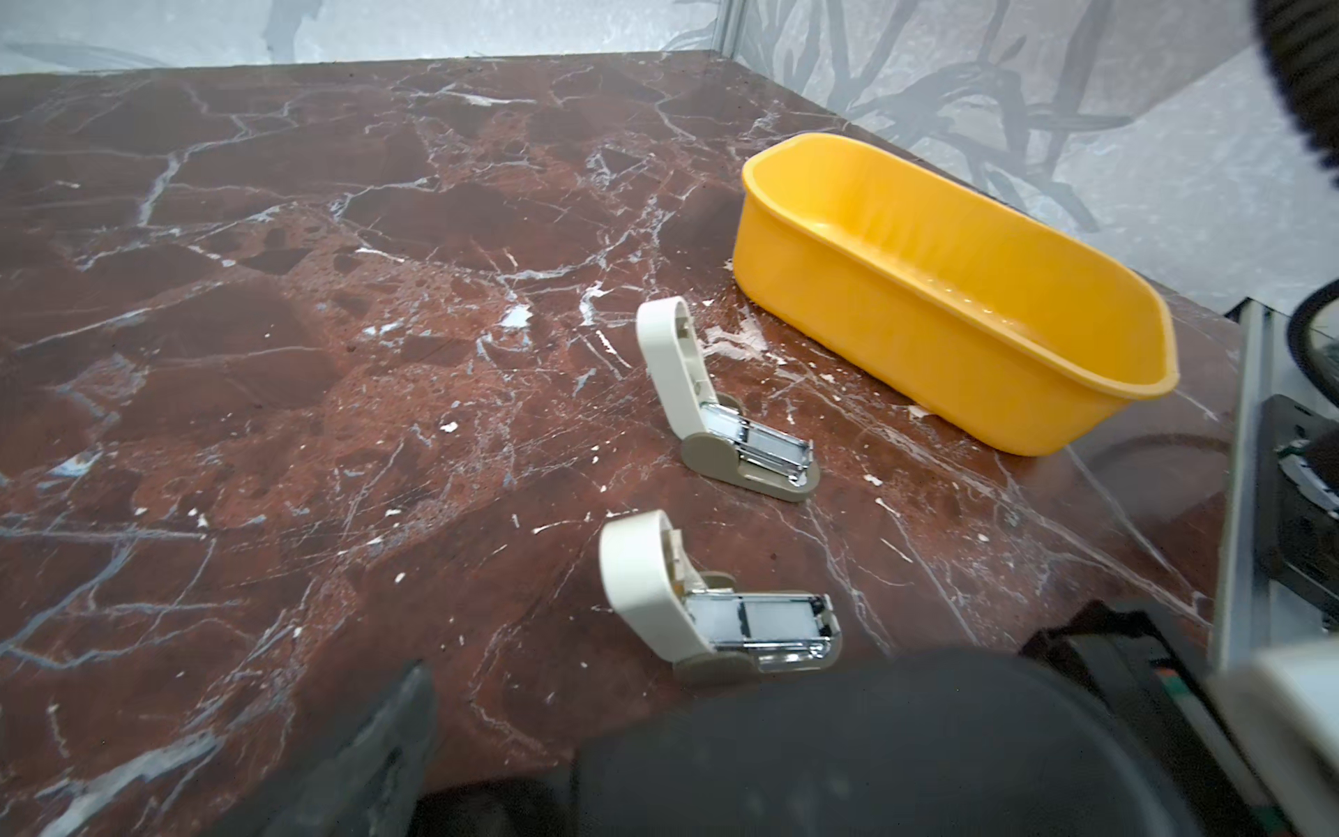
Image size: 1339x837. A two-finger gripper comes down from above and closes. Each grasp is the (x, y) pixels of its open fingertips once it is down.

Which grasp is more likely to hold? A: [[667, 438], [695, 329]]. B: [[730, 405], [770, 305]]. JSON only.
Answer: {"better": "A", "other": "misses"}

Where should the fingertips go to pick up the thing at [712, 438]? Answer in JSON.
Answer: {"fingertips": [[584, 353], [771, 407]]}

